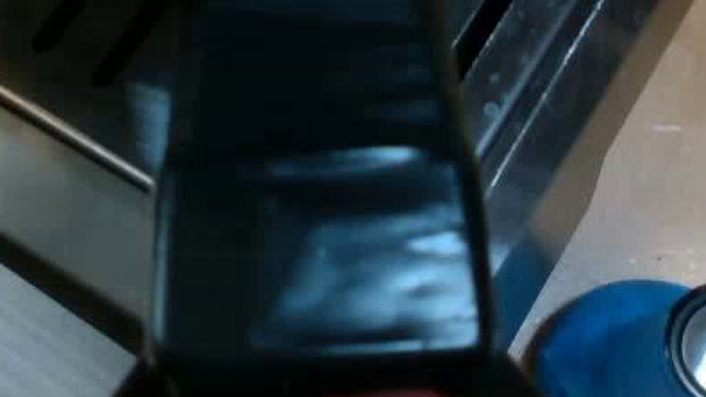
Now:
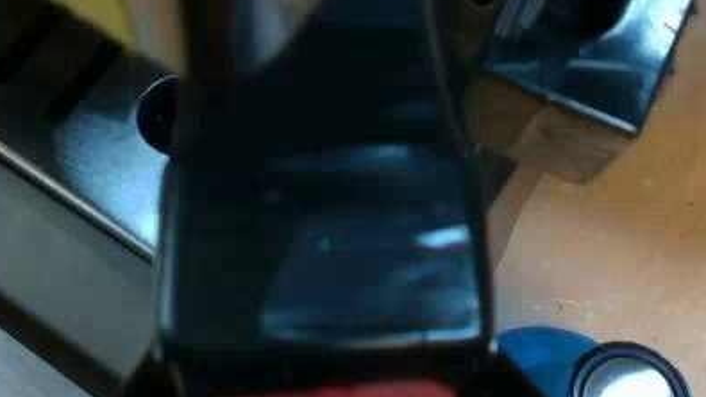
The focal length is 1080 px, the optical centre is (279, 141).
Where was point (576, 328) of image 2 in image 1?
[677, 278]
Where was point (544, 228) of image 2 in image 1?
[636, 174]
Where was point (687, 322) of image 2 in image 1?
out of view
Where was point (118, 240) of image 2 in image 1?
hidden
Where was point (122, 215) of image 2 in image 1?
hidden
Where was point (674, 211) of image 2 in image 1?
out of view
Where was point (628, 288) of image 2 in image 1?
out of view
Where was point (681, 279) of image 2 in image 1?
out of view
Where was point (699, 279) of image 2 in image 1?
out of view
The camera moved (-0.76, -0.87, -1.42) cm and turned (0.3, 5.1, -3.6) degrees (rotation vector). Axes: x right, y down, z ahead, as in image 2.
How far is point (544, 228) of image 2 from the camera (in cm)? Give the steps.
Match in image 1: (636, 174)
Lens distortion: small
With the camera's turn undone = (636, 174) rotated by (-0.3, -5.1, 3.6) degrees = (529, 198)
Disparity in y = 198 - 228 = -30 px
Pixels from centre = 198 - 141 = 57 px
Depth = (focal length * move down - pixels from centre * move ahead) / disparity = (1080 * (-0.87) - 57 * (-1.42)) / (-30) = (-939.6 - (-80.94)) / (-30) = -858.66 / (-30) = 28.6 cm
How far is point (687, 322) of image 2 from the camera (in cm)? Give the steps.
Match in image 1: out of view, so can't triangulate
Depth: about 28.7 cm
